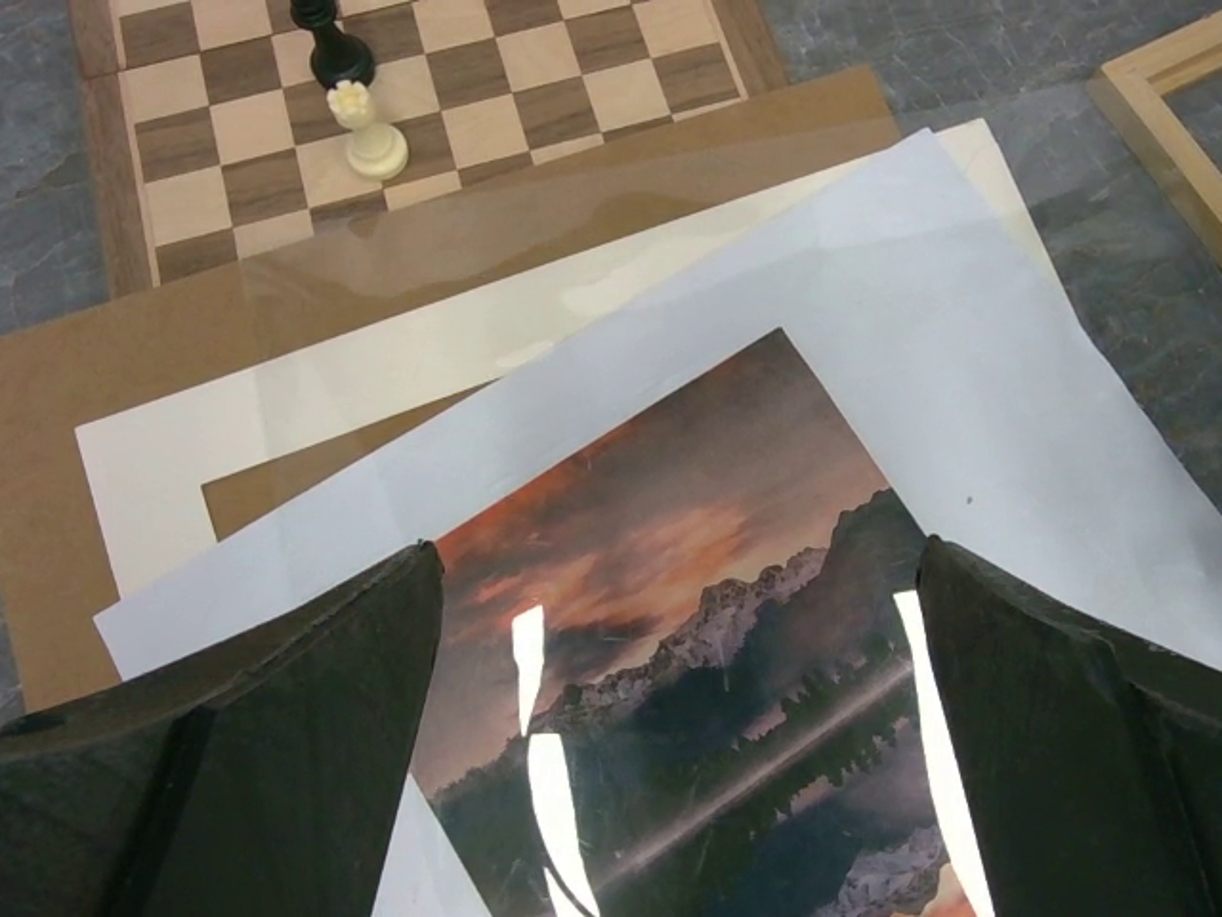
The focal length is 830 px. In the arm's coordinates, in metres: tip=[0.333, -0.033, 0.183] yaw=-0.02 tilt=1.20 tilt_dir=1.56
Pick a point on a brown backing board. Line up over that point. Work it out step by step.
Brown backing board: at (52, 377)
Spot straight below the gripper: (694, 649)
Error right in the image ≈ -0.241 m
Error up in the image ≈ 0.099 m
Image right, in the arm's axes = (cos(yaw), sin(yaw)) = (cos(-0.02), sin(-0.02)) = (1.000, -0.020)
Image up, in the arm's axes = (-sin(yaw), cos(yaw)) = (0.020, 1.000)
Move = error right × image right + error up × image up = -0.241 × (1.000, -0.020) + 0.099 × (0.020, 1.000) = (-0.239, 0.104) m
New position = tip + move = (0.333, -0.033) + (-0.239, 0.104) = (0.094, 0.071) m
Length of the move = √((-0.239)² + 0.104²) = 0.261 m
Lined up before moving (within 0.02 m)? 0.261 ≥ 0.02, so no
